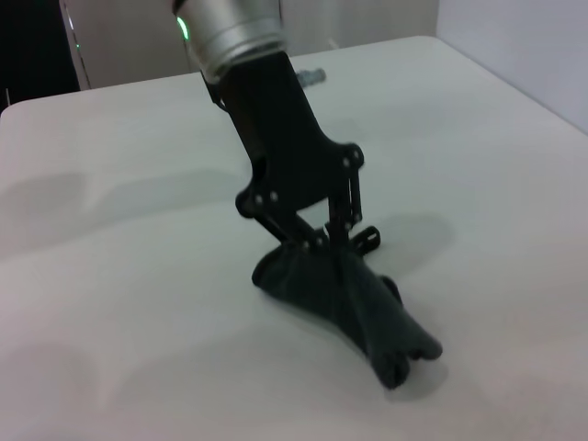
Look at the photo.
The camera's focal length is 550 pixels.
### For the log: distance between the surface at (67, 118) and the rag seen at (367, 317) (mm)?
459

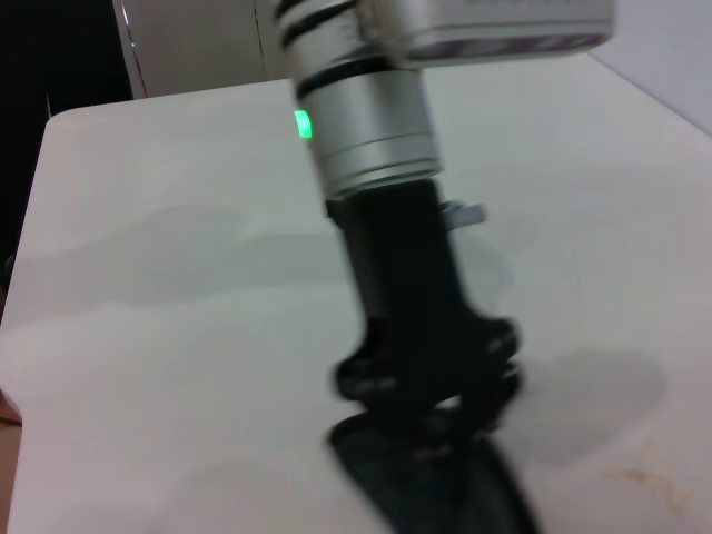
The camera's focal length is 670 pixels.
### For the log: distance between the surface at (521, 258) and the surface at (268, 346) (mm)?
189

